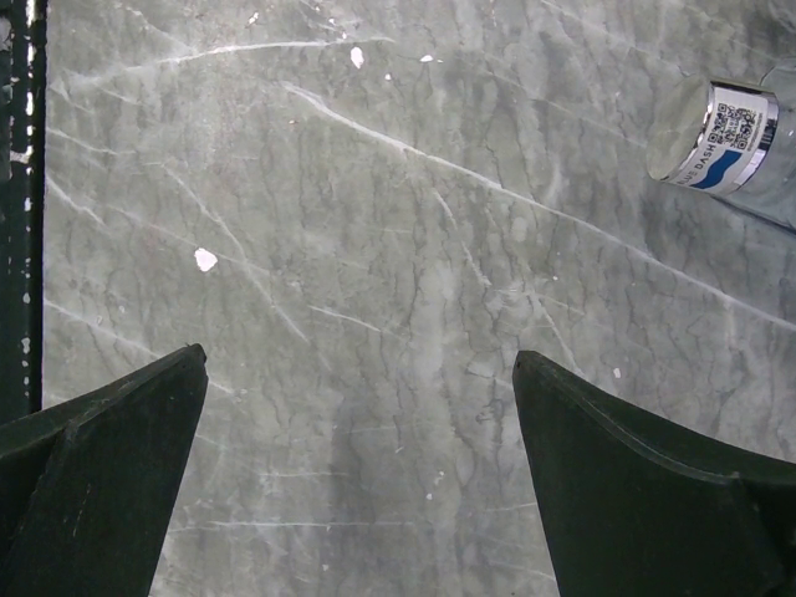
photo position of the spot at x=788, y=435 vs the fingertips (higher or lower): Lower.
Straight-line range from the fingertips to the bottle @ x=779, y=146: 13.7 cm.
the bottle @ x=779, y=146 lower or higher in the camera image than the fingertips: Higher.
